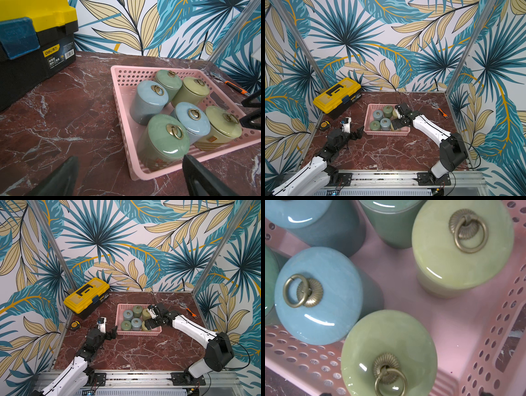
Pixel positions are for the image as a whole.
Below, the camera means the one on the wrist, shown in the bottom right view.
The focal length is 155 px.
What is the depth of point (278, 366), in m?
0.141
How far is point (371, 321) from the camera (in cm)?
12.6
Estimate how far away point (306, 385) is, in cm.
13.8
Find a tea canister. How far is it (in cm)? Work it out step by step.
Position in the image: (388, 349)
Endpoints: (341, 361), (437, 364)
Size in the image = √((437 - 341)² + (364 - 361)²) = 96 px
Real size ≈ 7.8 cm
Depth = focal length × real size / size in the image = 155 × 7.8 / 96 = 12.6 cm
